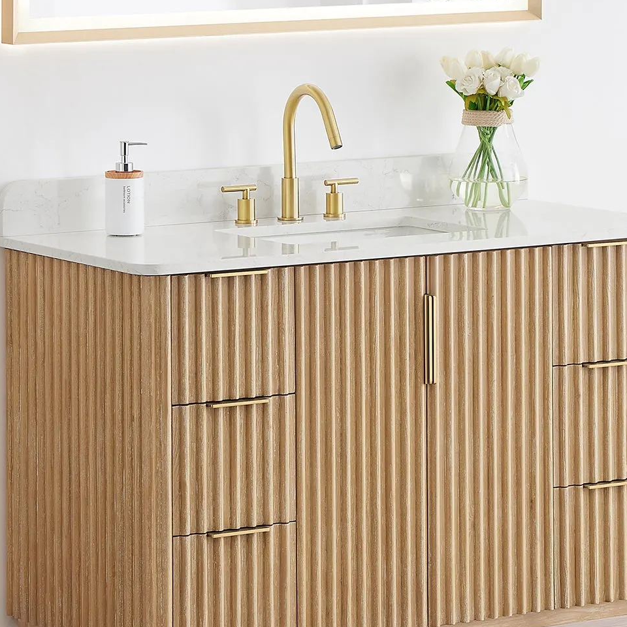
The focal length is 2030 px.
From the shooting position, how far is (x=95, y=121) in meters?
3.69

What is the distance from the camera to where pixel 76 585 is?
349 cm

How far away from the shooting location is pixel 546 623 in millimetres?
3704

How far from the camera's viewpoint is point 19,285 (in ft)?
11.8

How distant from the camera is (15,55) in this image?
3.60 meters

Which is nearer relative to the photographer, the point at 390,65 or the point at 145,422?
the point at 145,422

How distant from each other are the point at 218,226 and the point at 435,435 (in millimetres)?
583

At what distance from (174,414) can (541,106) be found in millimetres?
1256

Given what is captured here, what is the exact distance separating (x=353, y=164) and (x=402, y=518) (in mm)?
762

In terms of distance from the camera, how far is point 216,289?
3.27 meters

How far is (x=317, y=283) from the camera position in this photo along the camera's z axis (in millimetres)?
3378

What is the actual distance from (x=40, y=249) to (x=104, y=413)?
1.05 feet

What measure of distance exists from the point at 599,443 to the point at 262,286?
2.50ft

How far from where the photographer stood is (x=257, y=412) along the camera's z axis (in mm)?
3348

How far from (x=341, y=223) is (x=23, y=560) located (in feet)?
2.81

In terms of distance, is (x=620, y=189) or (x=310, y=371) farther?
(x=620, y=189)

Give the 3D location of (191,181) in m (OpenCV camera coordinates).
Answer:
(-0.23, -0.25, 3.77)

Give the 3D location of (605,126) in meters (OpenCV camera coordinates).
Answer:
(0.61, -0.39, 4.23)

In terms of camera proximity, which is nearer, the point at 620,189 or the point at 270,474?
the point at 270,474

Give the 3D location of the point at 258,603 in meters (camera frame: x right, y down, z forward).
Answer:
(-0.09, 0.48, 3.39)

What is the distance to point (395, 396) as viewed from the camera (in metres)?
3.48
